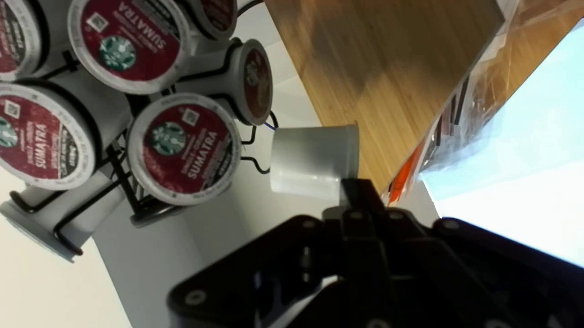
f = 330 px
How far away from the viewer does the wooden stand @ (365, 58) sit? 263 mm.
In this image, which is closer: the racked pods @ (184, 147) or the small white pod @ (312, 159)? The racked pods.
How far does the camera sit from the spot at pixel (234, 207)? 922 mm.
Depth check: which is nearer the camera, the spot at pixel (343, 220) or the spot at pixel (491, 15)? The spot at pixel (343, 220).
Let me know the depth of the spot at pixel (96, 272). 467 mm.
